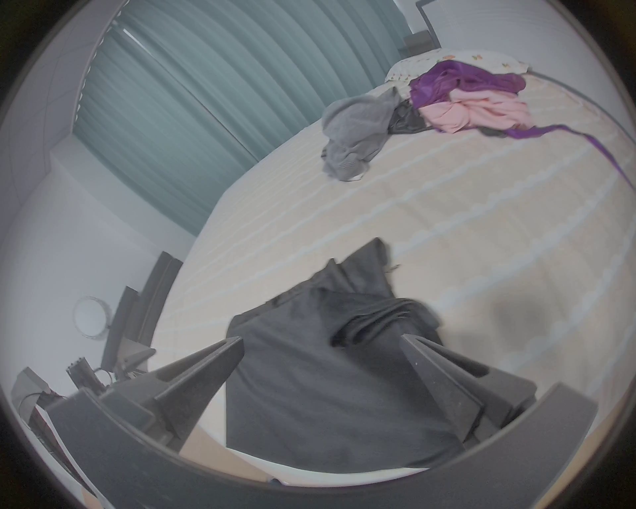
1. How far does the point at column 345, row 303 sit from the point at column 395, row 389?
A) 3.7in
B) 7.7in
A)
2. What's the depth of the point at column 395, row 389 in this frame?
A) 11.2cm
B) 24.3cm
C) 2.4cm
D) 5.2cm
A)
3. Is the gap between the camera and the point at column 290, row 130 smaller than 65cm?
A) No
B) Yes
A)
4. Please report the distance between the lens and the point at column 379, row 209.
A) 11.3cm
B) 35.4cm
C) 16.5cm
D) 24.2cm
D)
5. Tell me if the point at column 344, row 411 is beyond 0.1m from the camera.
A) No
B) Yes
B)
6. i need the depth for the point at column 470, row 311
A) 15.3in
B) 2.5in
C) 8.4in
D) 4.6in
D)
